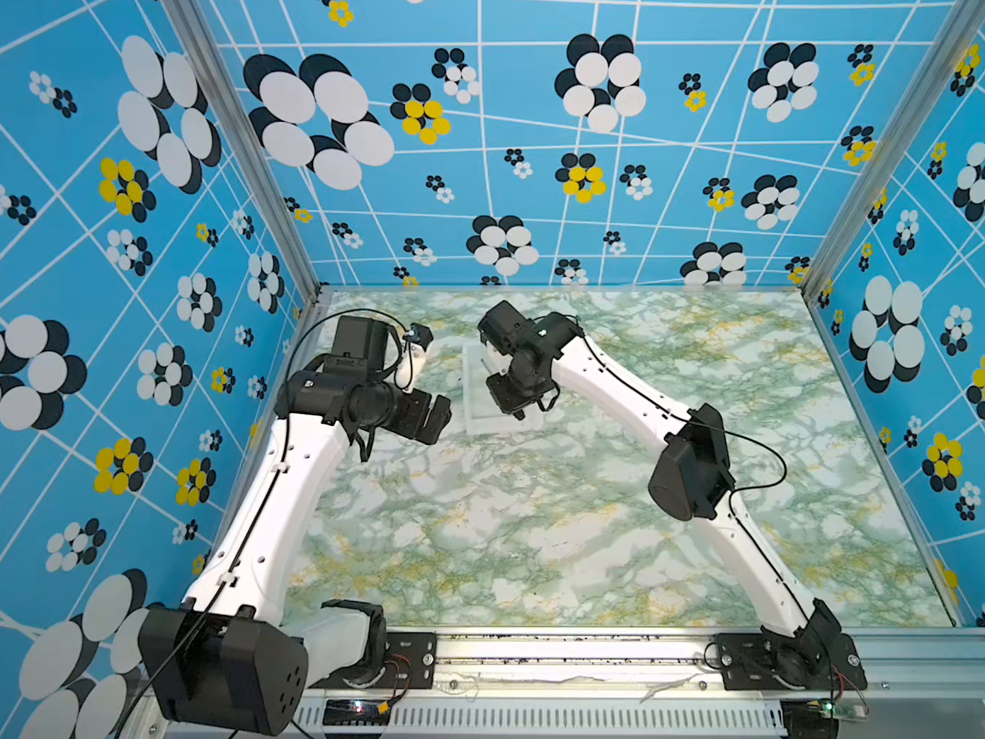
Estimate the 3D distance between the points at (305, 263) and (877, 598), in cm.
125.5
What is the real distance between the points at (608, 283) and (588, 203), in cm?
23.0
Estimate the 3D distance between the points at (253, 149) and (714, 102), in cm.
84.5
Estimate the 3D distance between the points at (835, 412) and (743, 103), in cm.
61.6
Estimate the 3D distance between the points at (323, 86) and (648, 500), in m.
0.910
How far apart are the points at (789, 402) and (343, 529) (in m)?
0.863
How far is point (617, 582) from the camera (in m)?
0.823
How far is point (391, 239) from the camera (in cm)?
117.0
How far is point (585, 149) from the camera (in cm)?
100.1
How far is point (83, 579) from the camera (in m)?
0.657
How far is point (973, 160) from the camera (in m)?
0.813
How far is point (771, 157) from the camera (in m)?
1.002
